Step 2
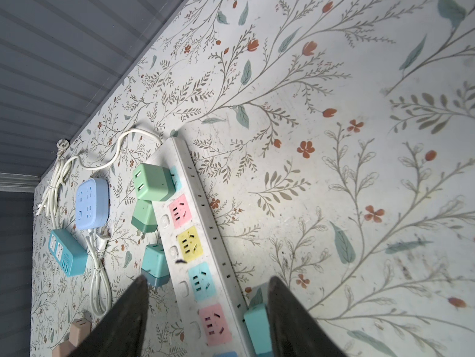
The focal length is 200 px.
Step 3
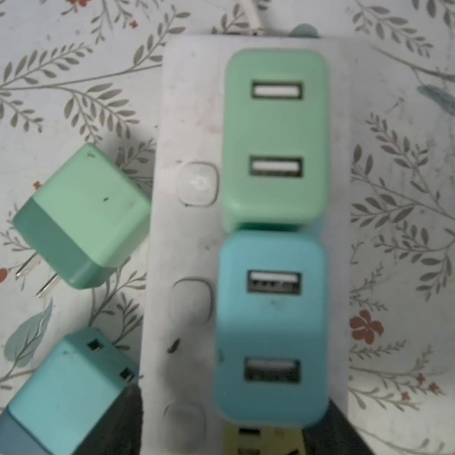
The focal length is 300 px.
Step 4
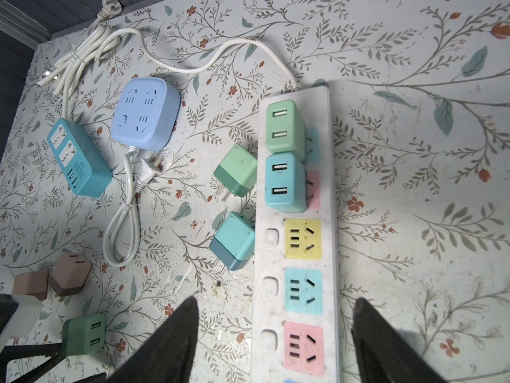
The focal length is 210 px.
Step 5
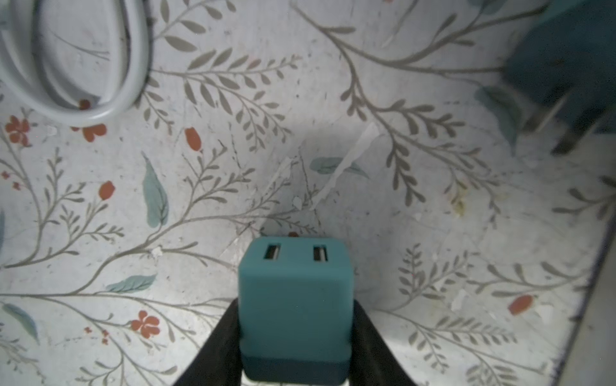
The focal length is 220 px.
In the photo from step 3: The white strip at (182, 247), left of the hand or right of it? left
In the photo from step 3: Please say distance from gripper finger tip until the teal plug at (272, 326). 43 millimetres
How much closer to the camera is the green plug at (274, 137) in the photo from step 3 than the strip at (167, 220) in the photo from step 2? 211 millimetres
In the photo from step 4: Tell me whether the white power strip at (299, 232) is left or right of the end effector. right
